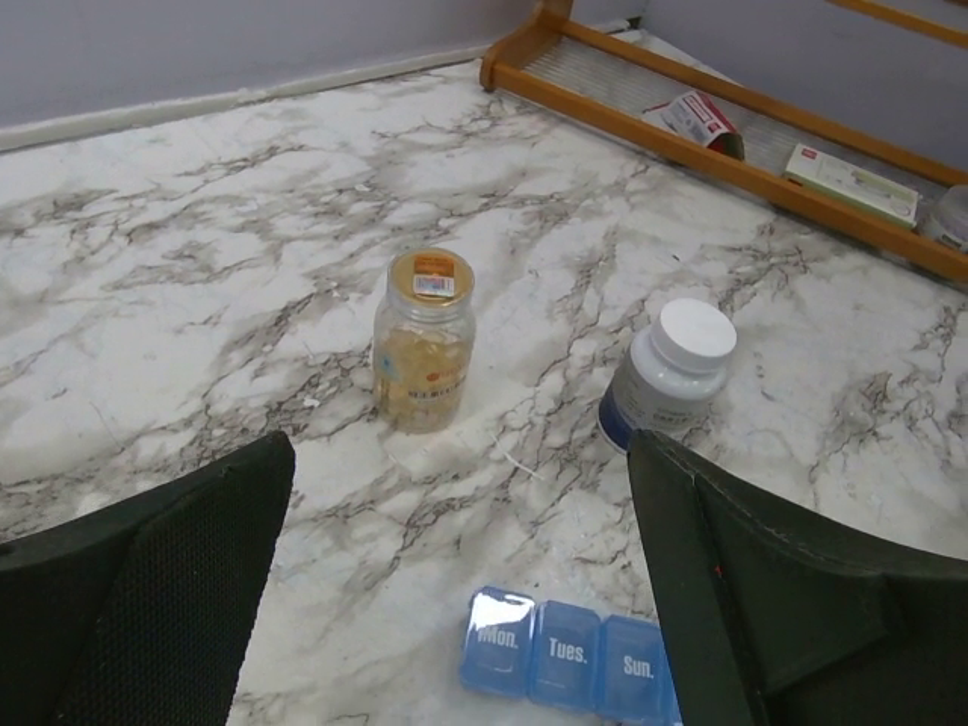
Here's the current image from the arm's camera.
Input: At what distance from the camera does the white cap located at (x=693, y=336) appear?
Output: roughly 28.0 centimeters
Input: Does the bottle located at (x=425, y=328) measure less than 10 centimeters from side to side?
Output: yes
Input: i need the depth for the bottle located at (x=425, y=328)
Output: roughly 26.6 centimeters
Input: Tell me how wide the white cap located at (x=693, y=336) is.
Output: roughly 3.7 centimeters
